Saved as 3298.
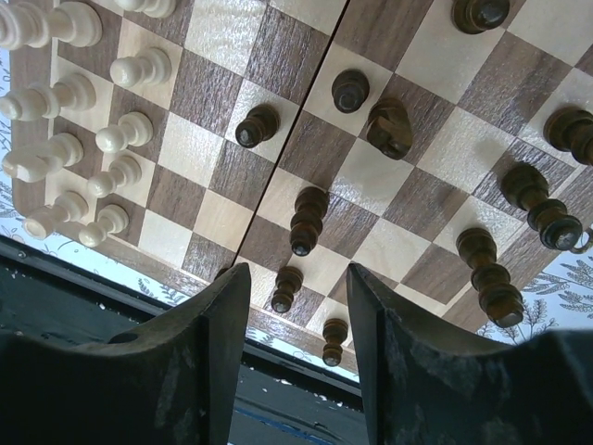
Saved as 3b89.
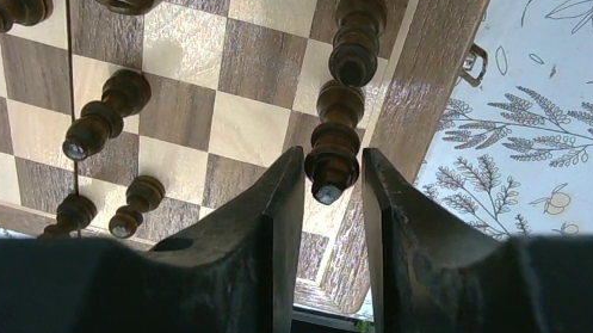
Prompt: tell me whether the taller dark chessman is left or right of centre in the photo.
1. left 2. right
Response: 1. left

